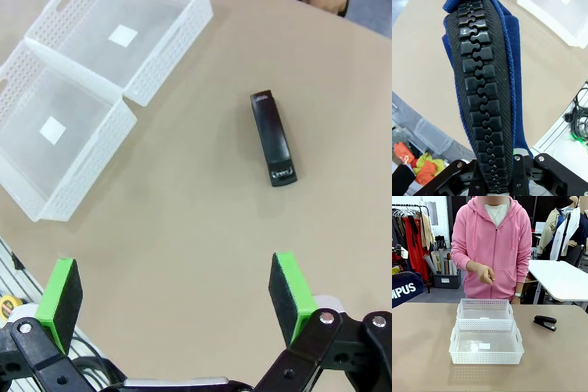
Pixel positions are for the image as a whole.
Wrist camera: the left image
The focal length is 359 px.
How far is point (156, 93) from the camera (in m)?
0.544
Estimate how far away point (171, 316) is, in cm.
43.0
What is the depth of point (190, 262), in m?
0.444
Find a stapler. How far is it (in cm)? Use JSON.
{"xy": [273, 139], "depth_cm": 41.1}
